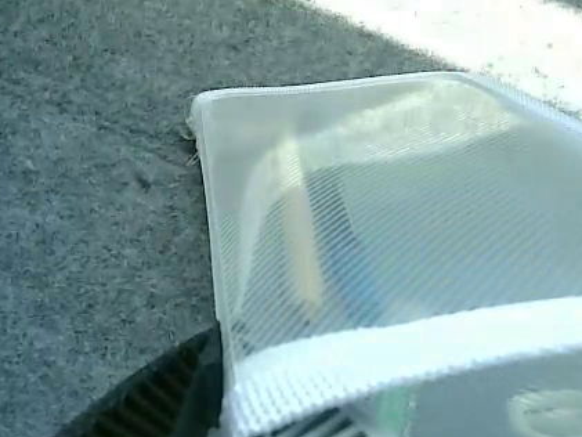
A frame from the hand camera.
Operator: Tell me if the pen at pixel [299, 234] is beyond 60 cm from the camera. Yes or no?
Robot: No.
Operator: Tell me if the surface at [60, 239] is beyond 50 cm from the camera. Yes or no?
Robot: No.
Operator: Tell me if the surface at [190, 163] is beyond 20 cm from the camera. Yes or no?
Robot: Yes.
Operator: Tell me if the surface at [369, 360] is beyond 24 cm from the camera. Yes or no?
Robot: No.
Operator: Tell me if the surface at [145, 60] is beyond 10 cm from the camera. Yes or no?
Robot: Yes.
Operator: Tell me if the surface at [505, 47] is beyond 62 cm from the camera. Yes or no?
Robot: No.
